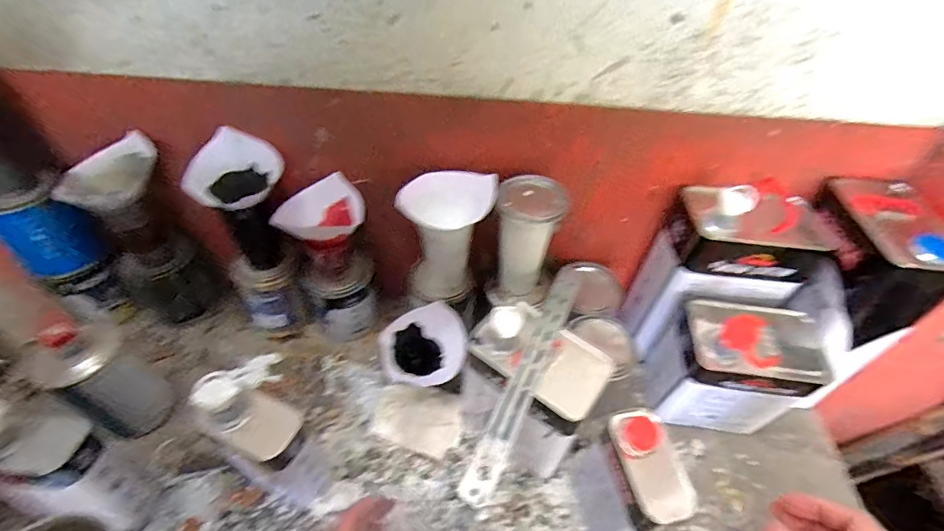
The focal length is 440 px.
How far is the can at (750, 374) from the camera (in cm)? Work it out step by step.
Edges: (641, 366), (831, 366)
Real span ≈ 27.2 cm
Span in pixels = 831 - 641 = 190 px
Depth = focal length * real span / span in pixels = 440 * 27.2 / 190 = 63.0 cm
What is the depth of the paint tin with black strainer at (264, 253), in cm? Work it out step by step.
Edges: (207, 140), (304, 324)
Real span ≈ 31.8 cm
Span in pixels = sqrt((304 - 207)^2 + (324 - 140)^2) = 208 px
Depth = focal length * real span / span in pixels = 440 * 31.8 / 208 = 67.3 cm
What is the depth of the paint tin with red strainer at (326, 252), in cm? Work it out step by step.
Edges: (302, 189), (370, 329)
Real span ≈ 24.7 cm
Span in pixels = sqrt((370 - 302)^2 + (329 - 189)^2) = 156 px
Depth = focal length * real span / span in pixels = 440 * 24.7 / 156 = 69.7 cm
